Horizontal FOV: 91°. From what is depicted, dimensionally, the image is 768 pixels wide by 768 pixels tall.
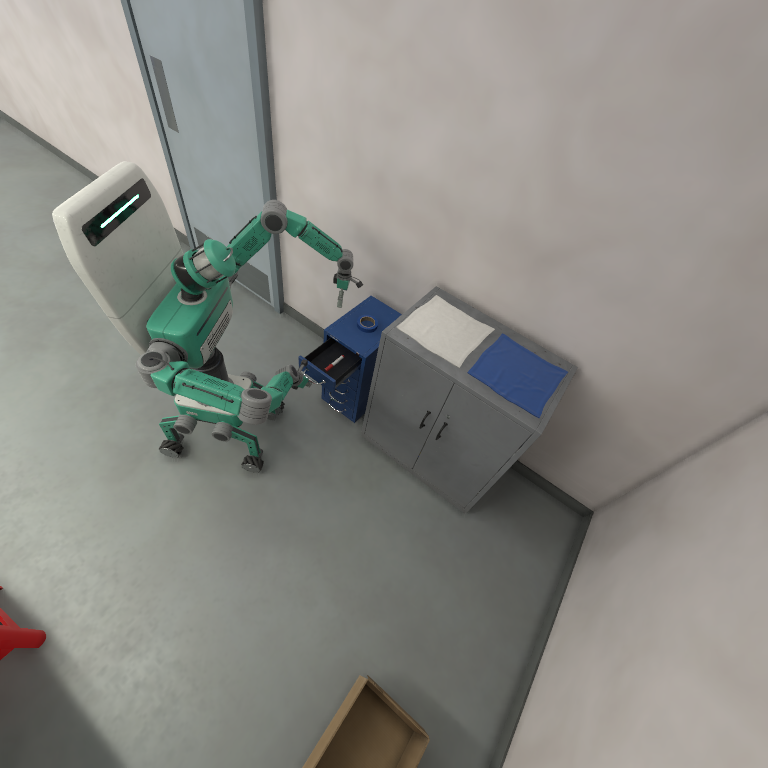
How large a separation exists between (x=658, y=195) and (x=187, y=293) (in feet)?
5.21

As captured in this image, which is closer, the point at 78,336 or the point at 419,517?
the point at 419,517

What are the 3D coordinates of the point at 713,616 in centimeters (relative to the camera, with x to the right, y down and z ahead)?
(87.8, 62.0, 100.0)

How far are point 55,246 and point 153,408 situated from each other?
1.84 m

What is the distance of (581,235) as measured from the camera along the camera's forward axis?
1346mm

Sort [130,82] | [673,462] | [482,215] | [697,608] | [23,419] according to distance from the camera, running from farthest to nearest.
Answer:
[130,82]
[23,419]
[673,462]
[482,215]
[697,608]

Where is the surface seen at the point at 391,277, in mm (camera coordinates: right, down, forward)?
(40, -570, 2010)

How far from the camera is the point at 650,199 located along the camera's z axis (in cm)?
117.2

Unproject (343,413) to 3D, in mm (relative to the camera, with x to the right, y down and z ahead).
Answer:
(-255, 185, 2358)

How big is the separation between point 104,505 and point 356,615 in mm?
1337

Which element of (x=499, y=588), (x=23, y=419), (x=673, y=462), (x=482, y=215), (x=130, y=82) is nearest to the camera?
(x=482, y=215)

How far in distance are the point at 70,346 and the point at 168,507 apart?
1338mm

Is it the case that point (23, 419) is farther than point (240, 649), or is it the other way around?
point (23, 419)

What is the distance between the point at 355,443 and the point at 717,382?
168.9cm

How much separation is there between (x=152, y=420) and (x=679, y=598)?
248.9 centimetres

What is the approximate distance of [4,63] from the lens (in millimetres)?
3240

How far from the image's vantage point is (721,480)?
4.303 ft

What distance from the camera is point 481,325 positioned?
67.28 inches

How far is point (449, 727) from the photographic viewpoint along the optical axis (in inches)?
60.41

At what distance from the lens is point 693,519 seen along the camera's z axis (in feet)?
4.32

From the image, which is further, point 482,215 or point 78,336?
point 78,336

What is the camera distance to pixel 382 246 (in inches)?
75.69

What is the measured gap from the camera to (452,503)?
6.925 feet
